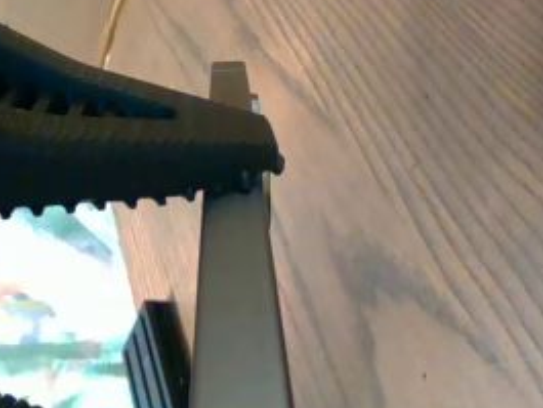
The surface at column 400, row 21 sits 30.0 cm from the camera.
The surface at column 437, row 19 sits 27.9 cm from the camera.
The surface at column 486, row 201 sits 24.4 cm from the camera.
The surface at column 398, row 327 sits 27.4 cm from the camera.
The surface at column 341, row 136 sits 32.7 cm from the camera.
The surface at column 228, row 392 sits 7.6 cm from the camera.
